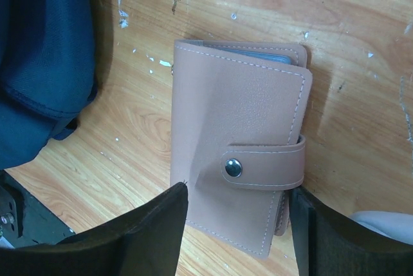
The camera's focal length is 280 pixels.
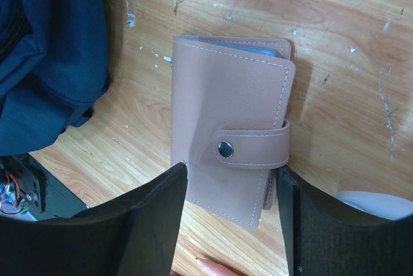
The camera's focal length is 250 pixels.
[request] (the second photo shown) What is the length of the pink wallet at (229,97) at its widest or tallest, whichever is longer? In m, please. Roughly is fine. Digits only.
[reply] 0.11
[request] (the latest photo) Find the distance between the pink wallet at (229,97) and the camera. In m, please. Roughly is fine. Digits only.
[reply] 0.13
